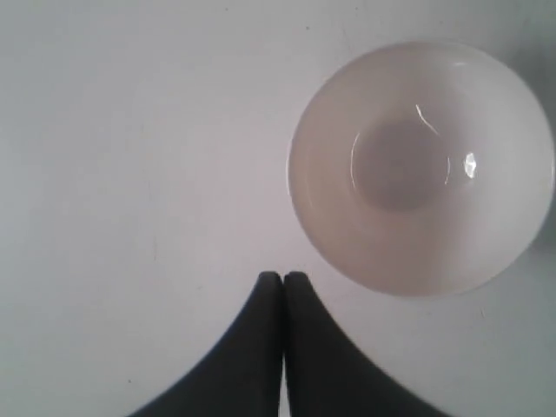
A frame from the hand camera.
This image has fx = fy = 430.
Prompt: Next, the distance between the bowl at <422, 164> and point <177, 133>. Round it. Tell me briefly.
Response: Straight line: 15 cm.

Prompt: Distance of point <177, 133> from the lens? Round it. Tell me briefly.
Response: About 26 cm from the camera.

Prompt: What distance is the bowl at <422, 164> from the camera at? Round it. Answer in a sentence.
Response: Its depth is about 24 cm.

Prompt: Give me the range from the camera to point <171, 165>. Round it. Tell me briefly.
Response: Roughly 27 cm from the viewpoint.

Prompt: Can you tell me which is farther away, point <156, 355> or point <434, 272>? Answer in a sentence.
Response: Point <156, 355> is deeper.

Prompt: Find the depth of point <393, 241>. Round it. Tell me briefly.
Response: Somewhere near 24 cm.

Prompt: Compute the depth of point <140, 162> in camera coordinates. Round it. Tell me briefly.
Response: Roughly 27 cm from the viewpoint.

